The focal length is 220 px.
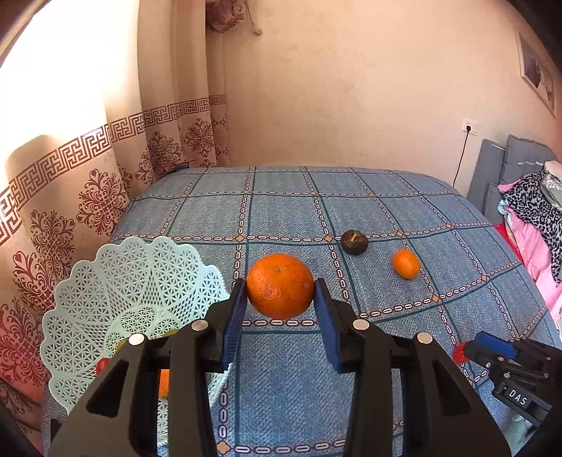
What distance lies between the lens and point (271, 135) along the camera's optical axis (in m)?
1.046

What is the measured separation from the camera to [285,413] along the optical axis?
132 mm

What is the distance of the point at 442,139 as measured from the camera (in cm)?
96.7

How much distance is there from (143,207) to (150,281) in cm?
20.7

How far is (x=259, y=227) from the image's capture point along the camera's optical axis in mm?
318

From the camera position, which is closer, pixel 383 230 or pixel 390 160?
pixel 383 230

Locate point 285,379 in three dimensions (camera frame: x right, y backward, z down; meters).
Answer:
(0.006, -0.158, 0.132)

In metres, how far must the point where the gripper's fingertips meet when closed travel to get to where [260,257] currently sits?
0.147

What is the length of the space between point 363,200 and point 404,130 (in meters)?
0.947

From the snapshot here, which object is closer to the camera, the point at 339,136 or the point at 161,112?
the point at 161,112

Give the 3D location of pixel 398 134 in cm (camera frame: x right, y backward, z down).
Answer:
(67.4, -99.6, -54.0)

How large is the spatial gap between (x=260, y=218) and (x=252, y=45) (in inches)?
38.44

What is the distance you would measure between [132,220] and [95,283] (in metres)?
0.170

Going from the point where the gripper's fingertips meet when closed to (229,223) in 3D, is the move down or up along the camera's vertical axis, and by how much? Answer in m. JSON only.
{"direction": "up", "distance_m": 0.046}

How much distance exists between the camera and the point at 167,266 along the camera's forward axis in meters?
0.218

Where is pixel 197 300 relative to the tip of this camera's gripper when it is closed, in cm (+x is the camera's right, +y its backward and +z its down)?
(-8.1, -6.8, 3.6)

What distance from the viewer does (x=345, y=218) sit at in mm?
344

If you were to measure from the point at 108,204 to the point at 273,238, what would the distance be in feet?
1.065

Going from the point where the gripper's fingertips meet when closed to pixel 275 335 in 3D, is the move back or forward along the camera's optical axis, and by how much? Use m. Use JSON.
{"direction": "forward", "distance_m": 0.063}

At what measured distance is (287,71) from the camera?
84.6 centimetres

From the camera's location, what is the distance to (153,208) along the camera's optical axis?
1.178 feet

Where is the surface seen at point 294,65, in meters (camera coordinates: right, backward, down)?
(0.080, -0.827, -0.798)

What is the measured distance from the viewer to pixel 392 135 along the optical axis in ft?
3.292

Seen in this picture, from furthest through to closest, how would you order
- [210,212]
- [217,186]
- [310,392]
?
[217,186]
[210,212]
[310,392]

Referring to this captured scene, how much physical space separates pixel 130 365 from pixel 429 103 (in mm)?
1461

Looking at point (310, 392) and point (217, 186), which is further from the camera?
point (217, 186)

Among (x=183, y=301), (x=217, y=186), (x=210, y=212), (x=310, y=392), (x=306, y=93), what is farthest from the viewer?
(x=306, y=93)
